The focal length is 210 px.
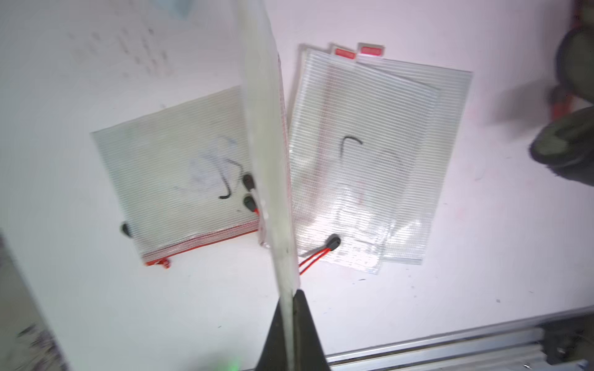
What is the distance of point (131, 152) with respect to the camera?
0.277m

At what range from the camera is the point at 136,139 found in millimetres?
273

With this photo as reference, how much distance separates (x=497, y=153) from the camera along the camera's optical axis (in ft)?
0.874

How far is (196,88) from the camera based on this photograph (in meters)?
0.258

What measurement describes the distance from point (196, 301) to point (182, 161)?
0.667ft

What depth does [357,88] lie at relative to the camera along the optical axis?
0.252 m

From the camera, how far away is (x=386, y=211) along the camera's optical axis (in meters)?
0.284

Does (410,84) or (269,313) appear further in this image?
(269,313)

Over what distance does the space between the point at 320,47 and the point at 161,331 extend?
456 millimetres

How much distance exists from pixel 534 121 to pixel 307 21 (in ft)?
0.991

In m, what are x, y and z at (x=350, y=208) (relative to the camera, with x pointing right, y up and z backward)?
(0.077, -0.033, -0.285)

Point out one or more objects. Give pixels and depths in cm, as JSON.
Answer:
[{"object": "marked bag", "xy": [180, 180], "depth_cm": 28.1}]

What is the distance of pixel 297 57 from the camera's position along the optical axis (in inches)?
9.71

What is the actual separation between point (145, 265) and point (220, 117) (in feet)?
0.771

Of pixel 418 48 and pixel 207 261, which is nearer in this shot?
pixel 418 48

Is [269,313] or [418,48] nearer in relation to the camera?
[418,48]

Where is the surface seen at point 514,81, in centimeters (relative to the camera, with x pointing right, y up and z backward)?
(26.3, 11.3, -24.7)

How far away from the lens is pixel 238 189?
281 mm
